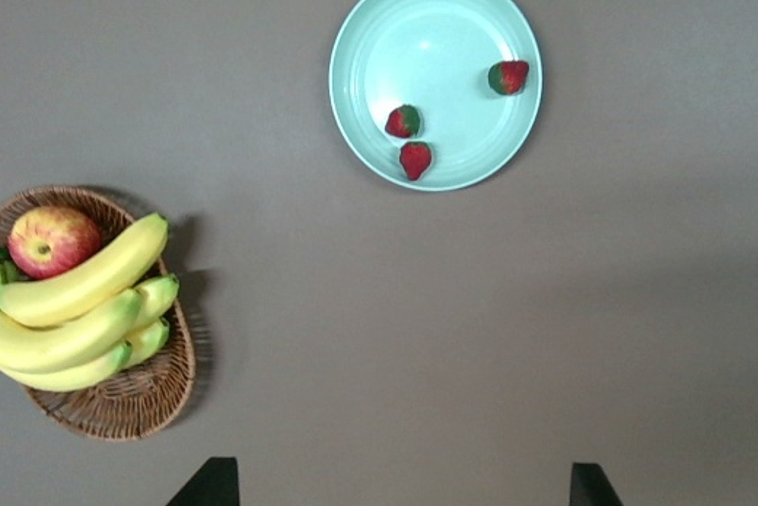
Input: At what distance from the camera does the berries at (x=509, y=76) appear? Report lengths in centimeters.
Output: 51.2 centimeters
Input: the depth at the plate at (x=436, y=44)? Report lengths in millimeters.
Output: 535 millimeters
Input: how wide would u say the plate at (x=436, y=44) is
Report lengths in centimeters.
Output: 20.0 centimeters
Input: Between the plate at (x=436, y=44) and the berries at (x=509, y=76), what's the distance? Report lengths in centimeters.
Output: 8.0 centimeters
